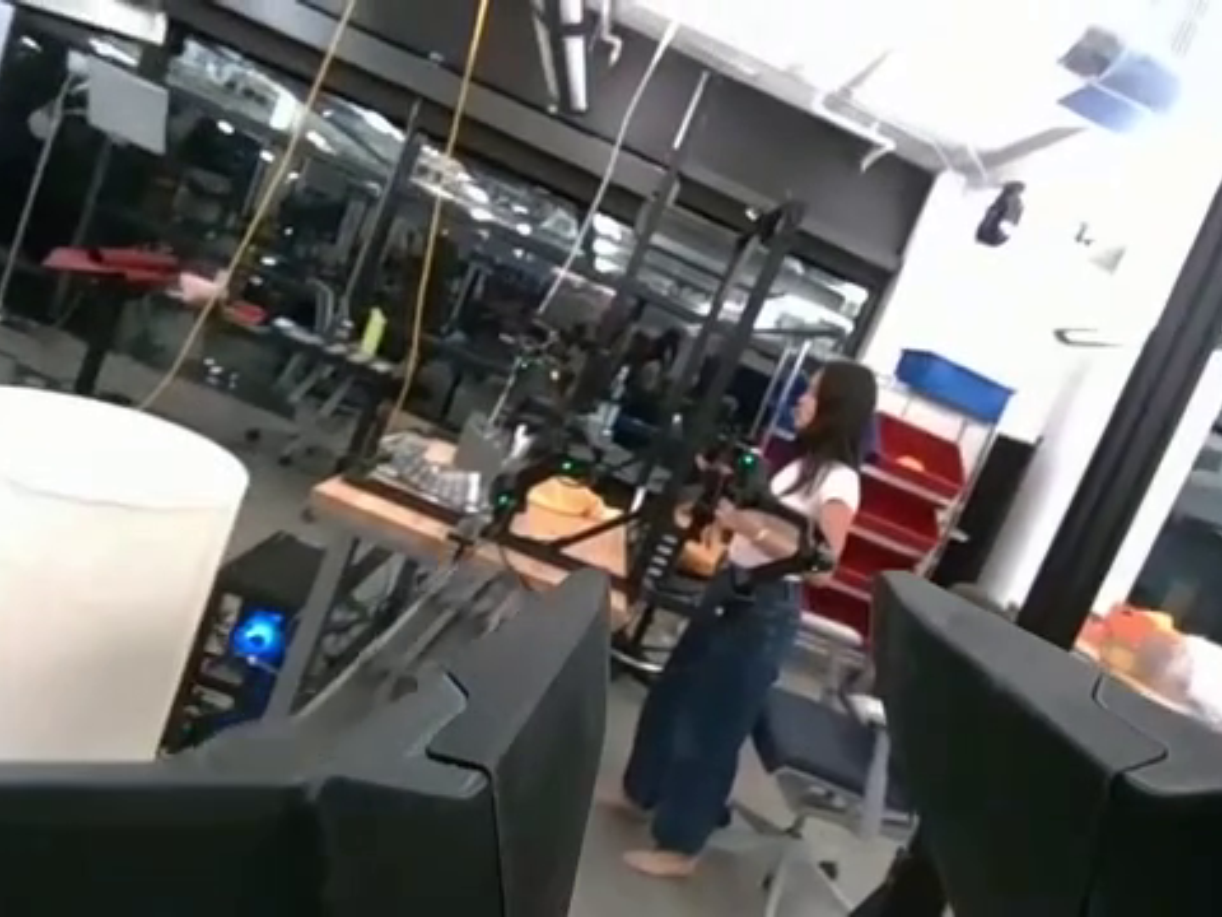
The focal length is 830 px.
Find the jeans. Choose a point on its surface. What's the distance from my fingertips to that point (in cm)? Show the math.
Where the fingertips would meet: at (746, 609), depth ≈ 11.0 cm
Jeans: at (709, 691), depth ≈ 237.3 cm
Ahead = object depth - fingertip depth = 237.3 - 11.0 = 226.3 cm
Right of the fingertips ≈ 10.2 cm
Down from the fingertips ≈ 63.2 cm
Distance = sqrt(ahead^2 + right^2 + down^2) = sqrt(226.3^2 + 10.2^2 + 63.2^2) = 235.2 cm
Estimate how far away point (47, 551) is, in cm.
39.9
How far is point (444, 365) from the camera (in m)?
4.378
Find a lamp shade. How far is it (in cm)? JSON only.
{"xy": [59, 500], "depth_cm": 39.5}
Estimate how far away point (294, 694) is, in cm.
205.8
